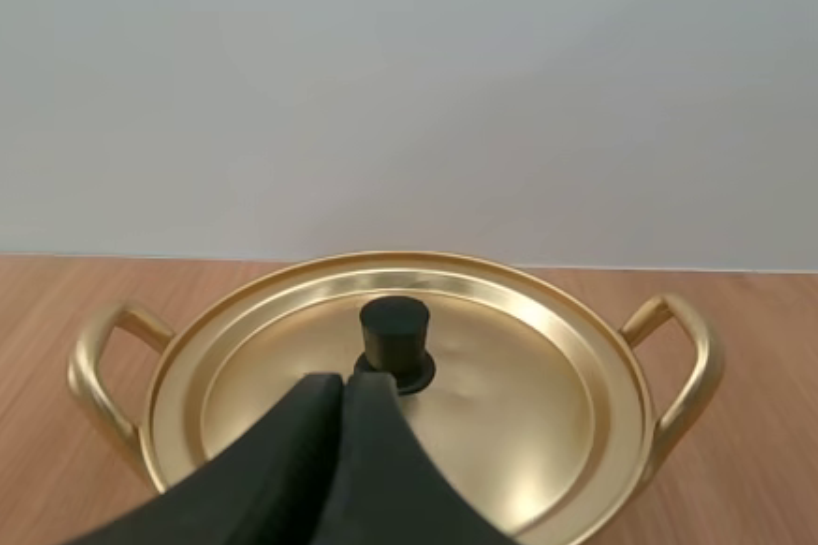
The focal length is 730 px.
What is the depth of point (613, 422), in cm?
23.4
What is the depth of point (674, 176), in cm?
42.2
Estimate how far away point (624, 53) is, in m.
0.388
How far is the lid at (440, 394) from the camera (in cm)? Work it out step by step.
Physical size ≈ 16.6 cm
Endpoints: (169, 347), (650, 431)
Apparent size = √((650 - 169)² + (431 - 347)²) = 488 px
Distance from the camera = focal length · physical size / apparent size = 730 · 16.6 / 488 = 24.8 cm
